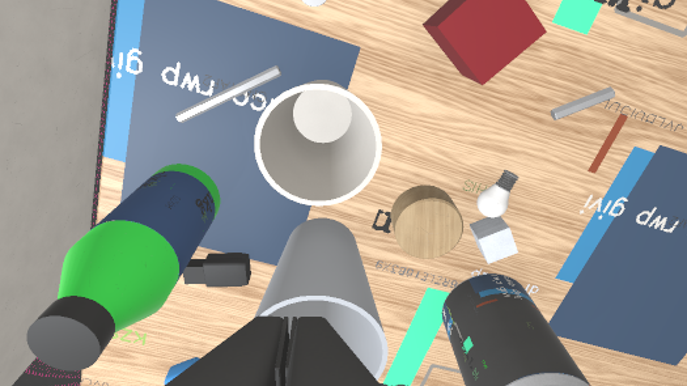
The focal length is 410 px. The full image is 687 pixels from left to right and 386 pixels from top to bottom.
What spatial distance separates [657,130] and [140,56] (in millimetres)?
365

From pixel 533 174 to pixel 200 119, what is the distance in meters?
0.247

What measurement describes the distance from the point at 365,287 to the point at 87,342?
0.144 metres

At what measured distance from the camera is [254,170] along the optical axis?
0.305 metres

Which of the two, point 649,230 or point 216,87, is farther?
point 649,230

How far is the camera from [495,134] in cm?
29.7

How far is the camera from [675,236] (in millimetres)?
334

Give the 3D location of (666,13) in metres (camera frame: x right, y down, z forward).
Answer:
(0.210, -0.116, 0.267)

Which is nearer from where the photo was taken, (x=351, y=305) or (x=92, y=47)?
(x=351, y=305)

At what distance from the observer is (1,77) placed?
25.09 inches

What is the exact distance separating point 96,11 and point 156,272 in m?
0.855

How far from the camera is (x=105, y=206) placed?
0.315 meters

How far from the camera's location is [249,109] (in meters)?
0.287

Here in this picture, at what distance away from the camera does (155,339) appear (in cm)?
36.8

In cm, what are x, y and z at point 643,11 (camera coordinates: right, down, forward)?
(19.4, -11.8, 26.6)

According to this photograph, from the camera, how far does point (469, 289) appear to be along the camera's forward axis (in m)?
0.332
